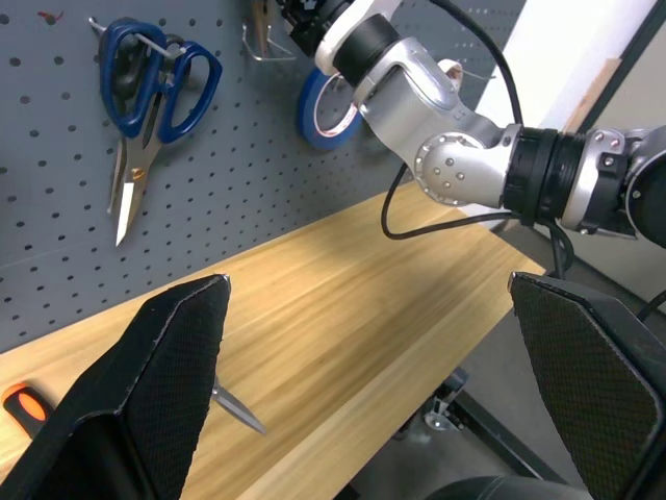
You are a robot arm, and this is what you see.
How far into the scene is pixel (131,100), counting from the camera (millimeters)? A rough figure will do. Close to 290 millimetres.
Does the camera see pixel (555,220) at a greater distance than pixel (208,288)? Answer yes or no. Yes.
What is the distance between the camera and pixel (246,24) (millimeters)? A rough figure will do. That's 331 millimetres.
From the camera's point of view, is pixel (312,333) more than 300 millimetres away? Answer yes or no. Yes.
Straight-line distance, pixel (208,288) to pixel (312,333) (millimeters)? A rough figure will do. About 385 millimetres apart.
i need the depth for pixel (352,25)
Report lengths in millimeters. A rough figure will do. Depth: 277 millimetres.
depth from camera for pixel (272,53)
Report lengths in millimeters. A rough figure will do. Close to 367 millimetres.
